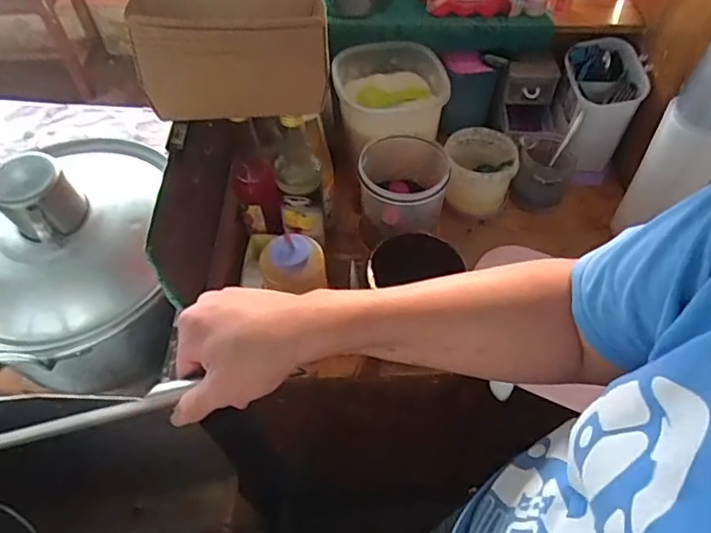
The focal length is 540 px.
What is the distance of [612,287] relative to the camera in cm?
34.6

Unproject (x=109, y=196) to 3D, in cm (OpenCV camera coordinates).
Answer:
(-38.8, -11.3, 89.4)

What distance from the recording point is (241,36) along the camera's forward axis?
512mm

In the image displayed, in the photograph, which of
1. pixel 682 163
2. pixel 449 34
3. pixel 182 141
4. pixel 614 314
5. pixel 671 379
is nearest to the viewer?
pixel 671 379

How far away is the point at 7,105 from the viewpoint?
3.860 feet

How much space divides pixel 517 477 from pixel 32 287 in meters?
0.587

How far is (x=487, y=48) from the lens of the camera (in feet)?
2.765

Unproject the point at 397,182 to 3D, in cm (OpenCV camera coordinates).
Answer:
(6.6, -12.8, 82.1)

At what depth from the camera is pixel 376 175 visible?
82.0cm

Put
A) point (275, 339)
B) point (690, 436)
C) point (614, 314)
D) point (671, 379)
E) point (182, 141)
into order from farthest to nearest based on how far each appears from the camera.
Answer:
point (182, 141) > point (275, 339) > point (614, 314) > point (671, 379) > point (690, 436)

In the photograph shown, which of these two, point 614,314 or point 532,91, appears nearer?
point 614,314

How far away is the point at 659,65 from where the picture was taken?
76.3 cm

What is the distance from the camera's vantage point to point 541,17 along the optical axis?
2.667 feet

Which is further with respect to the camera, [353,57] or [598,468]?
[353,57]

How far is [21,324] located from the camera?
0.679 m

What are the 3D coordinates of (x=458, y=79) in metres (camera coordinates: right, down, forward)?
(0.171, -0.310, 0.875)

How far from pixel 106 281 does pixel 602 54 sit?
0.815 m

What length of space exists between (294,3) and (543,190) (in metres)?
0.492

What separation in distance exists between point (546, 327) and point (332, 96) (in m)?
0.508

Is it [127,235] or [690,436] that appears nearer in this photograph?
[690,436]

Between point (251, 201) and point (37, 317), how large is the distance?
0.282m

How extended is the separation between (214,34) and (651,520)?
49.7 centimetres

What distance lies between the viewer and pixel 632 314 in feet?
1.087
